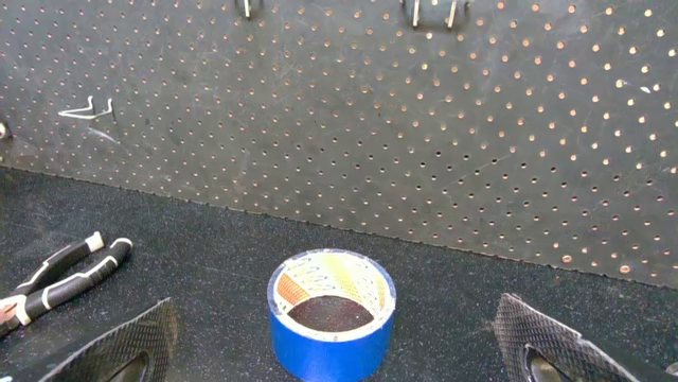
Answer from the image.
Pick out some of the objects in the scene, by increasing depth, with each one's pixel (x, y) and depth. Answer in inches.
- blue tape roll: [308, 354], 8.8 in
- black handled pliers: [39, 293], 11.0 in

